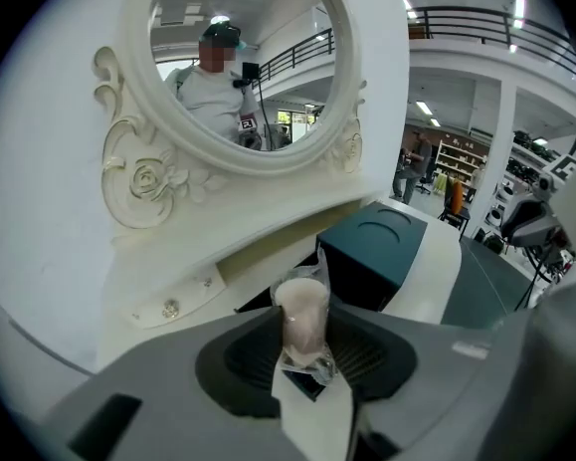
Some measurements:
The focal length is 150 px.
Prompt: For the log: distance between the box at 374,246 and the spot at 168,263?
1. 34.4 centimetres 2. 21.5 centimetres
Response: 1

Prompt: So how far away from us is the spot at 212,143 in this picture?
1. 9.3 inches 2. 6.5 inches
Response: 1

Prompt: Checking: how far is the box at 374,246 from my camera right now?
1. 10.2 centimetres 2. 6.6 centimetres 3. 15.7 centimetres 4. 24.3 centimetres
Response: 4

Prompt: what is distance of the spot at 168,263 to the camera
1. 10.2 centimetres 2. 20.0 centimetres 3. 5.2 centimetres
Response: 2

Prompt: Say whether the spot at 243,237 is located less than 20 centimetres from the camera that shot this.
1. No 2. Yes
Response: 1

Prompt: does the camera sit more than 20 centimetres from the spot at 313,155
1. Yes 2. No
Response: 1

